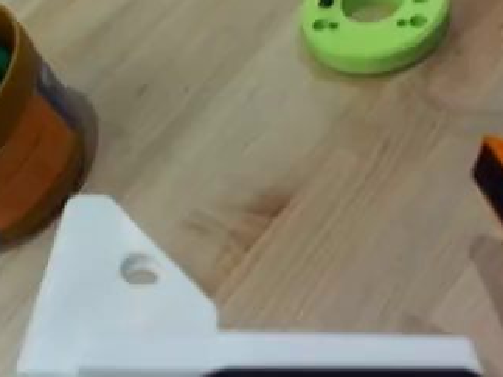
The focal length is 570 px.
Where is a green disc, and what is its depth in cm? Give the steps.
Position in the image: (376, 5)
Edges: (301, 13), (447, 13)
Apparent size = 447 - 301 = 146 px
True size ~ 8.7 cm
Depth = focal length * true size / apparent size = 570 * 8.7 / 146 = 34.0 cm
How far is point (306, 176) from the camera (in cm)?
32.3
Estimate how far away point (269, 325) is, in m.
0.283
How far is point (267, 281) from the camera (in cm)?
29.6
